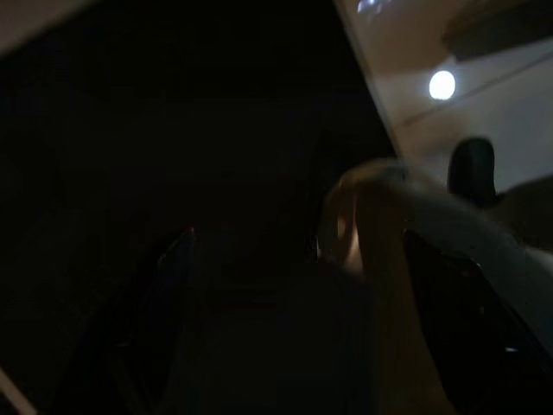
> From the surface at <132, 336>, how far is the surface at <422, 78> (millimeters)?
I'd say 595 mm.
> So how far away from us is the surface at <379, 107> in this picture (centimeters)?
The surface at <379, 107> sits about 54 cm away.
